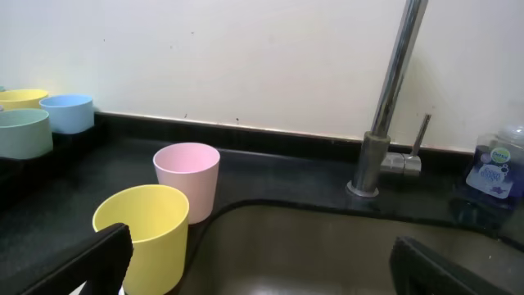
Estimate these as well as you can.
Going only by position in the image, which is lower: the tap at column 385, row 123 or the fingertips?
The fingertips.
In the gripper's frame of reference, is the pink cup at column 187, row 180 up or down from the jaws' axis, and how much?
9.2cm down.
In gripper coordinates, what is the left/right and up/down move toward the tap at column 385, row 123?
17.4cm right and 7.5cm down.
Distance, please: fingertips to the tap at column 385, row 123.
34.5cm.
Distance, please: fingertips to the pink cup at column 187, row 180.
20.6cm.
